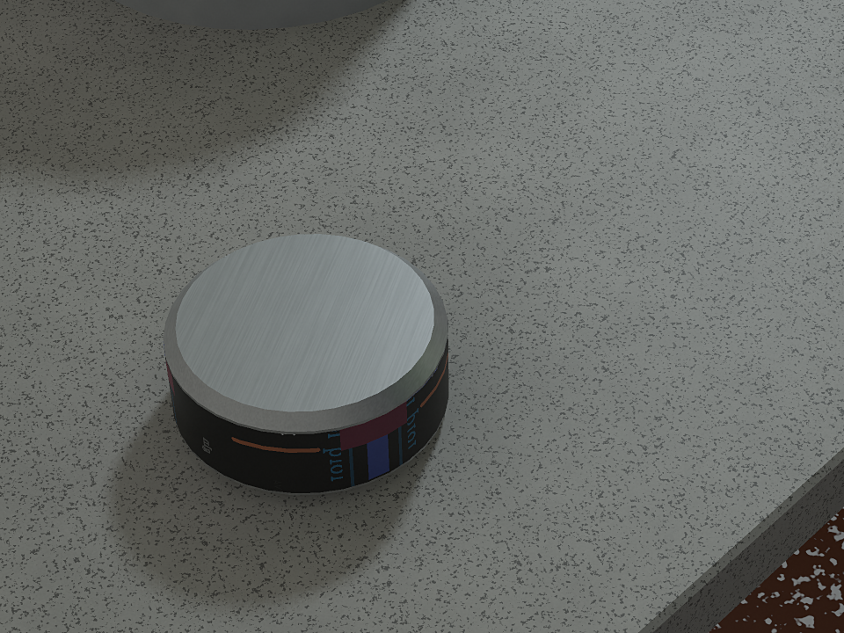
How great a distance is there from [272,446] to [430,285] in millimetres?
74

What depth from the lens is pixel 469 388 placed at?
2.071 ft

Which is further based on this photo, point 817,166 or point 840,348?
point 817,166

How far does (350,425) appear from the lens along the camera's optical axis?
1.897 feet

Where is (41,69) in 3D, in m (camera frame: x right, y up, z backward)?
(-0.142, 0.092, -0.757)

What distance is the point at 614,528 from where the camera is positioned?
588 millimetres

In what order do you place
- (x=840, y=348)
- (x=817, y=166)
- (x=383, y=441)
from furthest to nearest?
(x=817, y=166) > (x=840, y=348) > (x=383, y=441)

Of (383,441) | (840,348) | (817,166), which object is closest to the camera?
(383,441)

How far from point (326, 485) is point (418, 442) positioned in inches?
1.21

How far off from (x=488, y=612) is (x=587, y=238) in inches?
6.37

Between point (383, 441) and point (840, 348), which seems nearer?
point (383, 441)

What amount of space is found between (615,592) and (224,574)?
0.111 m

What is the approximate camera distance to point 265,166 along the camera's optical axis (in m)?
0.712

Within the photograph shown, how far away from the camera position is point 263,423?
577 millimetres

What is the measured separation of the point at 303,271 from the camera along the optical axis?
0.620m

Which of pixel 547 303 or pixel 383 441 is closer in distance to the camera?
pixel 383 441

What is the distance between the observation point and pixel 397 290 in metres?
0.613

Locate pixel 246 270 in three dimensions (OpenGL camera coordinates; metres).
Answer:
(-0.054, 0.014, -0.621)

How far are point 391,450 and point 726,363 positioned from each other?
11.5 centimetres

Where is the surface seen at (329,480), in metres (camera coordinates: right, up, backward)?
(-0.027, -0.048, -0.591)

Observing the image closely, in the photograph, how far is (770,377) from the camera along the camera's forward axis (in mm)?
632

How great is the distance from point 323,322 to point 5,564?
116 millimetres

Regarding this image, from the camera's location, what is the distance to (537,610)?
0.567 meters
